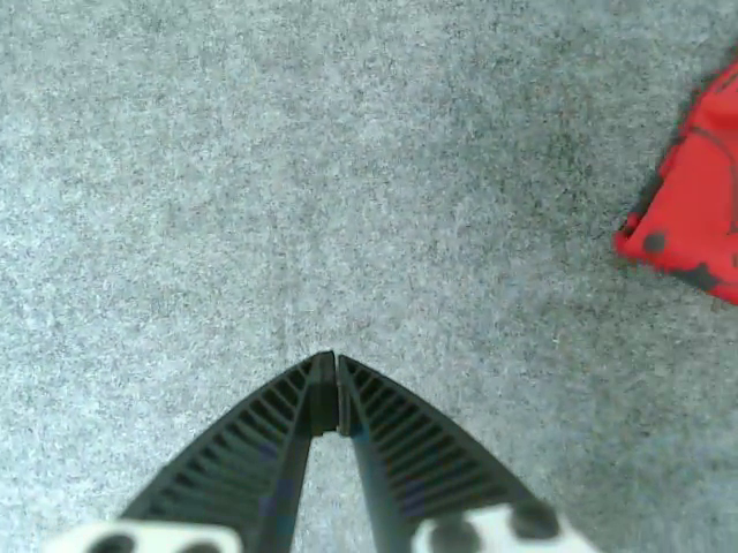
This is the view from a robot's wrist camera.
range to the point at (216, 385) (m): 0.28
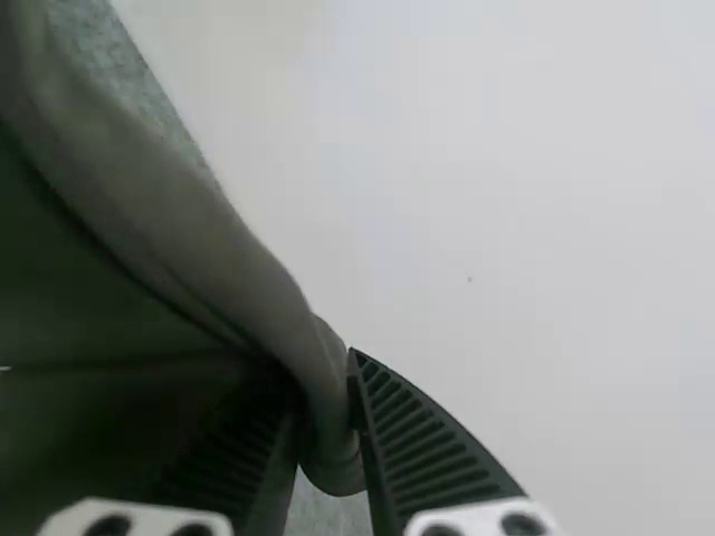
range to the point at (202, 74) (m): 0.33
